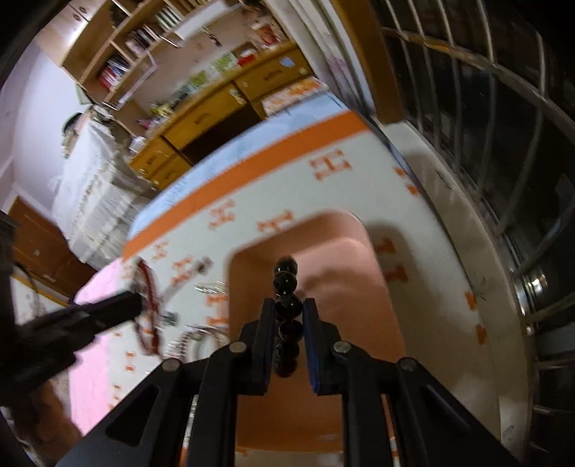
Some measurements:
distance the point at 376,249 and the point at 321,325
I need it in inches. Tell me briefly.
roughly 4.6 inches

What is the depth value of the point at 321,325? I need it in inches. Tell me briefly.
3.8 inches or so.

Estimate depth: the point at 136,229. I need it in inches. Tell me briefly.
Maybe 20.9 inches.

